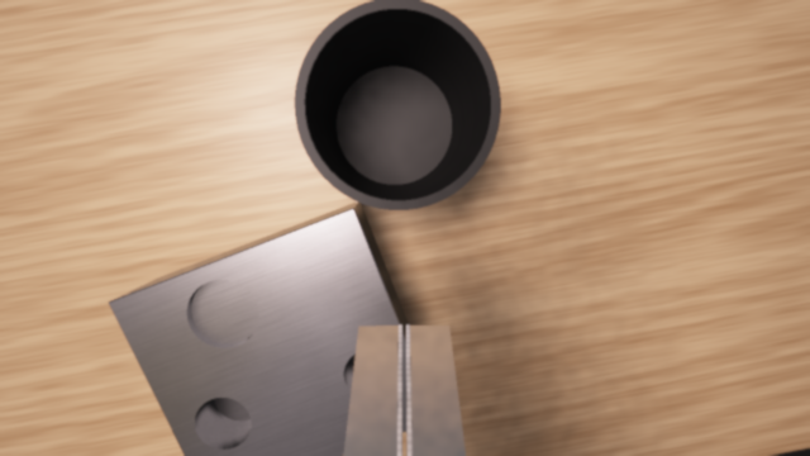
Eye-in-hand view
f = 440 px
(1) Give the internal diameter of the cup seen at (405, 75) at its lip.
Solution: ~6.5 cm.
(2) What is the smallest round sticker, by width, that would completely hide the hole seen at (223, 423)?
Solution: ~2.6 cm.
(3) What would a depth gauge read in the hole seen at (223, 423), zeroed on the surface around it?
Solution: ~2.3 cm.
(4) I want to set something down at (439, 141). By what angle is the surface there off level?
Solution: ~0°.
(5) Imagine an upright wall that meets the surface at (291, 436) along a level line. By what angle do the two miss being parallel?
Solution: ~90°.
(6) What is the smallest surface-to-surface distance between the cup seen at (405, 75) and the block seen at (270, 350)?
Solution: ~0.7 cm.
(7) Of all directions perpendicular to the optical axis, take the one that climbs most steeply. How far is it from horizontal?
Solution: ~8°.
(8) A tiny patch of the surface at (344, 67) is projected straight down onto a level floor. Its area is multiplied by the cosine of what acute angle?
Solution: ~87°.
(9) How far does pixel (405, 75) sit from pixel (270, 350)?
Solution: ~14.6 cm.
